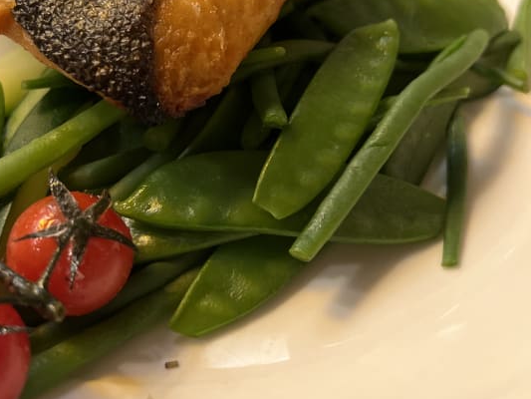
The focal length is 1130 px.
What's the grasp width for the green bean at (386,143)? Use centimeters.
I'd put it at 0.7 centimeters.
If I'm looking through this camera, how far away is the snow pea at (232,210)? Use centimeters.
About 29.7 centimeters.
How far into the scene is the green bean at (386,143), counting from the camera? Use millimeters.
That's 301 millimeters.
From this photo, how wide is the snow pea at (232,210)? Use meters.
The snow pea at (232,210): about 0.021 meters.
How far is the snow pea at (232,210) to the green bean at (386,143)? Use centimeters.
That's roughly 4.5 centimeters.
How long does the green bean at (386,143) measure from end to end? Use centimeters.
Estimated 7.8 centimeters.
